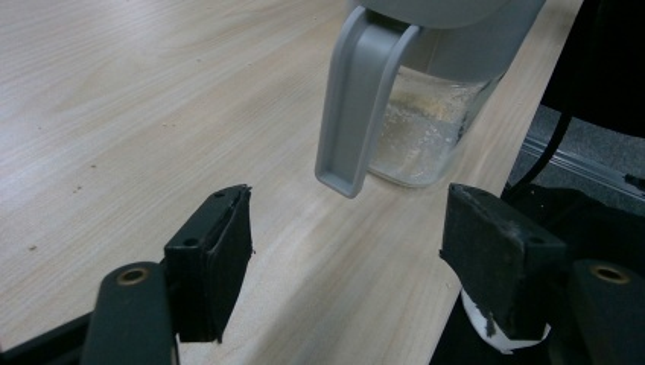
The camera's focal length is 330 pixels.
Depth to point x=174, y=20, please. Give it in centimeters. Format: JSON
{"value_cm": 27.8}
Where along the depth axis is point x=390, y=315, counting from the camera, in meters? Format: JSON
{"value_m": 0.137}
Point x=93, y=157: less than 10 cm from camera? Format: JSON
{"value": false}
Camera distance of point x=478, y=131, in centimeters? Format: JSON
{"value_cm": 21.6}
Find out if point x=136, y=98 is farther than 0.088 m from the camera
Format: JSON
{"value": true}
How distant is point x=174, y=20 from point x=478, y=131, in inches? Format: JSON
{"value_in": 10.2}
